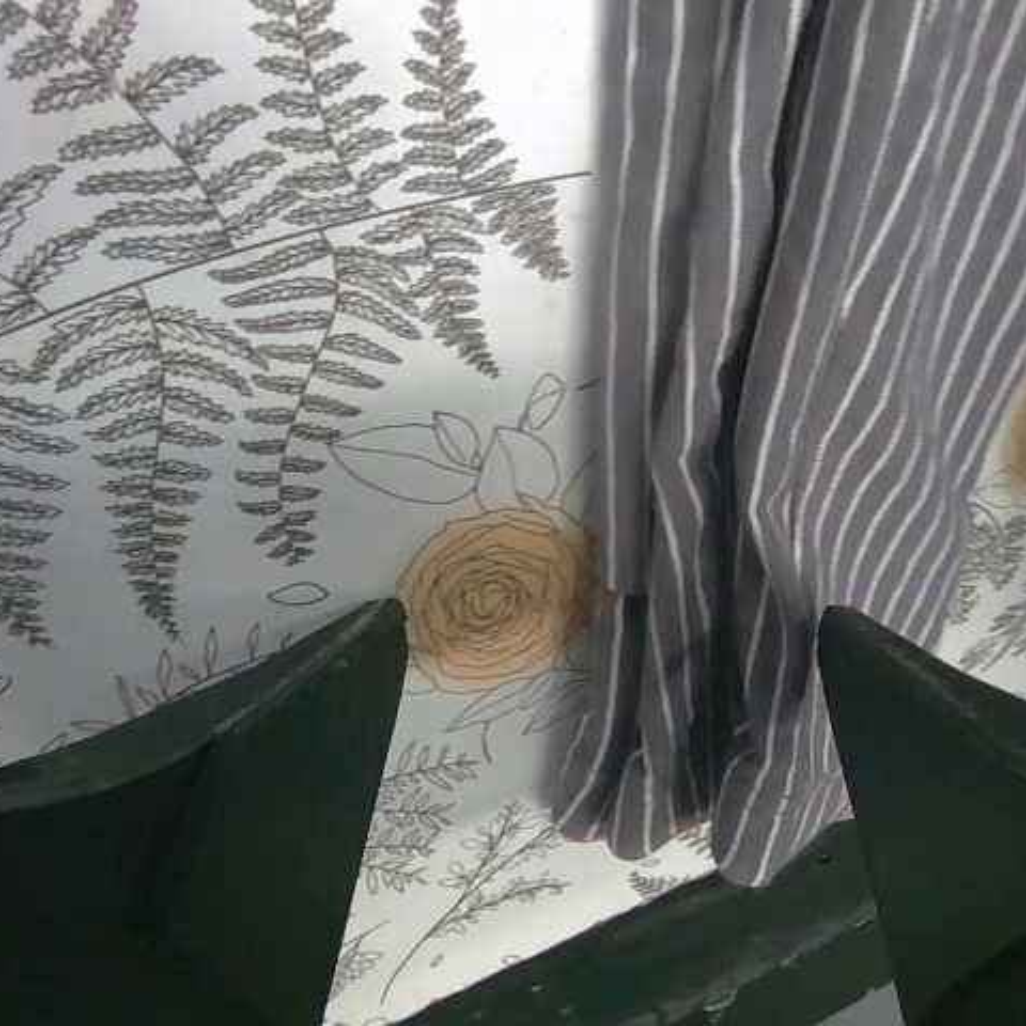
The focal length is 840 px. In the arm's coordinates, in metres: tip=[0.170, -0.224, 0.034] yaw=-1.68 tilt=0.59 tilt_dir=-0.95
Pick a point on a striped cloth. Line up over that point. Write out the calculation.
Striped cloth: pixel (836, 176)
Where the gripper would land: (587, 594)
Error right in the picture ≈ 0.035 m
Error up in the picture ≈ 0.073 m
Picture right, in the arm's axes = (cos(yaw), sin(yaw)) = (cos(-1.68), sin(-1.68)) = (-0.109, -0.994)
Picture up, in the arm's axes = (-sin(yaw), cos(yaw)) = (0.994, -0.109)
Move = error right · picture right + error up · picture up = 0.035 · (-0.109, -0.994) + 0.073 · (0.994, -0.109) = (0.069, -0.043) m
New position = tip + move = (0.170, -0.224) + (0.069, -0.043) = (0.239, -0.267) m
Distance to move = √(0.069² + (-0.043)²) = 0.081 m
Already lined up (within 0.02 m)? 0.081 ≥ 0.02, so no
